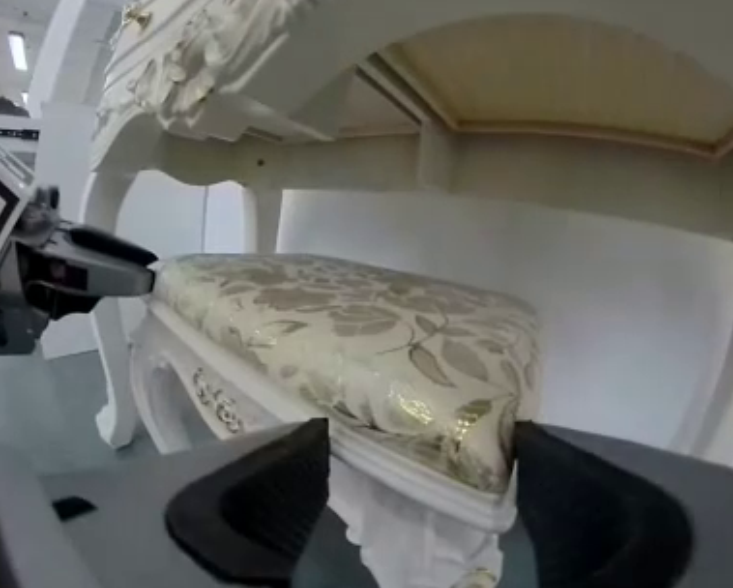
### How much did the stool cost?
The photo can't show what the stool cost.

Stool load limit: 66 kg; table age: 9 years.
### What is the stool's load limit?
66 kg

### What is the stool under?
A carved white table

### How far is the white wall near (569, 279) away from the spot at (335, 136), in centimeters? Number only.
38.1

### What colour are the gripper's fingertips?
Black

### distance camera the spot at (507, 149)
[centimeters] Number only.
36.2

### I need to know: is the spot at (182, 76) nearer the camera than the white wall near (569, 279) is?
yes

